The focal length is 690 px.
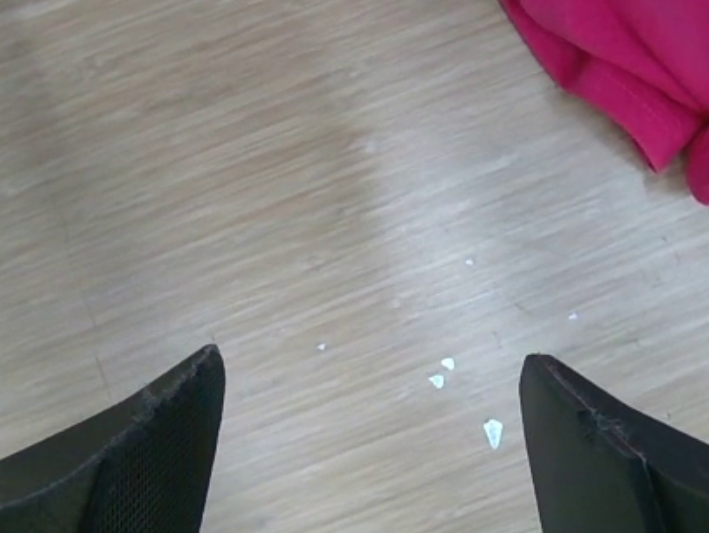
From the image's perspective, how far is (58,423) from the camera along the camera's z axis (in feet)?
1.10

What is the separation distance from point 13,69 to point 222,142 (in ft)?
0.30

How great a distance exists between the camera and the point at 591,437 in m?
0.10

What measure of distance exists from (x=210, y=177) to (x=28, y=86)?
3.33 inches

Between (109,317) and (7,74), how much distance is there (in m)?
0.11

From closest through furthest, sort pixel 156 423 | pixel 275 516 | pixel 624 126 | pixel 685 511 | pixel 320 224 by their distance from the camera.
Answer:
pixel 685 511 → pixel 156 423 → pixel 624 126 → pixel 320 224 → pixel 275 516

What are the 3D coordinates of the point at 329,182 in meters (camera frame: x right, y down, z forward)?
(-0.011, -0.038, 0.315)

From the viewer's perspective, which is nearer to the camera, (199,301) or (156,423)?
(156,423)

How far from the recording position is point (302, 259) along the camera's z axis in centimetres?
32.2

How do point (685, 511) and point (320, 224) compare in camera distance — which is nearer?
point (685, 511)

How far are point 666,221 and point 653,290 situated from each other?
35 millimetres

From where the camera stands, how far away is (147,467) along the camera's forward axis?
101 millimetres

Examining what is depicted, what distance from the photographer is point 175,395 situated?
0.12 meters

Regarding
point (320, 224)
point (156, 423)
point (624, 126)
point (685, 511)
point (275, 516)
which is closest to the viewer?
point (685, 511)

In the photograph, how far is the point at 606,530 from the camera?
9.3cm

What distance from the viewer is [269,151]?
311 mm

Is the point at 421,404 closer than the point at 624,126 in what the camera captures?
No

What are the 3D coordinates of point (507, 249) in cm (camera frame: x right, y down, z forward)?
(7.3, -0.8, 32.4)

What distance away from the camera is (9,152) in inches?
12.09

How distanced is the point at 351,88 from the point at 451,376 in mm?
145

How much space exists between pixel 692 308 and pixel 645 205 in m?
0.06

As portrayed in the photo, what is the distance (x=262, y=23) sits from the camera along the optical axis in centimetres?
30.0

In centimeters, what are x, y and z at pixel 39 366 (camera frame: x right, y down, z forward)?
(-14.7, 4.7, 32.8)
